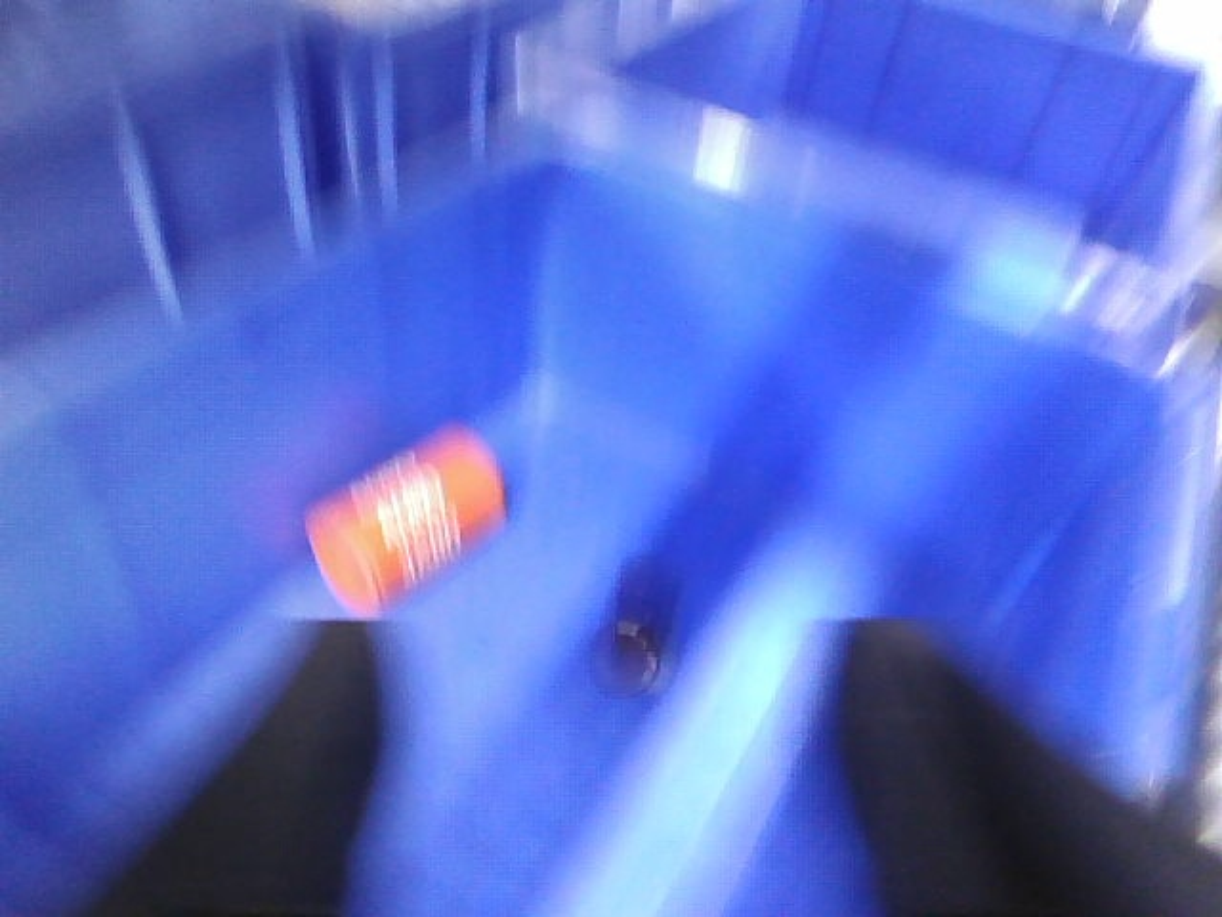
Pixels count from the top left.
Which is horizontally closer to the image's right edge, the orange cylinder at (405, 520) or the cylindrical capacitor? the cylindrical capacitor
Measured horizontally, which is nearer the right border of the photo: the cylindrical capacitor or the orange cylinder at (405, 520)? the cylindrical capacitor
